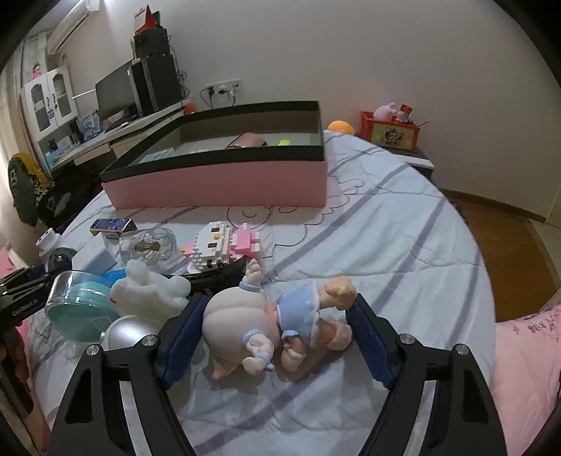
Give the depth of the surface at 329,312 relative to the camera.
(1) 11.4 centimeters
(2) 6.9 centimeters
1
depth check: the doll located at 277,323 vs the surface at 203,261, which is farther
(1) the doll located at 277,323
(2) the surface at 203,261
2
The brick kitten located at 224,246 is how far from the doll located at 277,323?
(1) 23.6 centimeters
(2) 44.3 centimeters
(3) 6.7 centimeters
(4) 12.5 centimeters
3
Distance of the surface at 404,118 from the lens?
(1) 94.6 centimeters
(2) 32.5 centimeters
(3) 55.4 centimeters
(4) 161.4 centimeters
1
